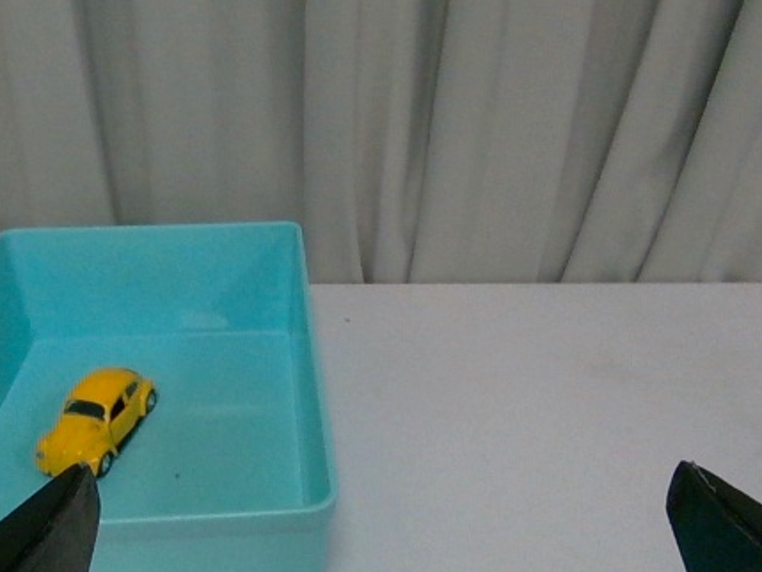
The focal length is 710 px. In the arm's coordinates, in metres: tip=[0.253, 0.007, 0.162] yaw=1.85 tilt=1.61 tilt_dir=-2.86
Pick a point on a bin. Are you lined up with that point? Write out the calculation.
Bin: pixel (276, 551)
Spot straight below the gripper: below the image
Gap right in the image ≈ -0.020 m
Gap up in the image ≈ 0.146 m
Image right, in the arm's axes = (cos(yaw), sin(yaw)) = (cos(1.85), sin(1.85)) = (-0.276, 0.961)
Image up, in the arm's axes = (-sin(yaw), cos(yaw)) = (-0.961, -0.276)
Move = gap right × image right + gap up × image up = -0.020 × (-0.276, 0.961) + 0.146 × (-0.961, -0.276) = (-0.135, -0.060) m
Target = tip + move = (0.253, 0.007) + (-0.135, -0.060) = (0.118, -0.053) m
Length of the move = √((-0.135)² + (-0.060)²) = 0.148 m
Lined up (within 0.02 m)? 0.148 ≥ 0.02, so no
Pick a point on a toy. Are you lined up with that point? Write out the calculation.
Toy: pixel (98, 420)
Spot straight below the gripper: below the image
Gap right in the image ≈ -0.138 m
Gap up in the image ≈ 0.290 m
Image right, in the arm's axes = (cos(yaw), sin(yaw)) = (cos(1.85), sin(1.85)) = (-0.276, 0.961)
Image up, in the arm's axes = (-sin(yaw), cos(yaw)) = (-0.961, -0.276)
Move = gap right × image right + gap up × image up = -0.138 × (-0.276, 0.961) + 0.290 × (-0.961, -0.276) = (-0.241, -0.213) m
Target = tip + move = (0.253, 0.007) + (-0.241, -0.213) = (0.012, -0.206) m
Length of the move = √((-0.241)² + (-0.213)²) = 0.322 m
Lined up (within 0.02 m)? 0.322 ≥ 0.02, so no
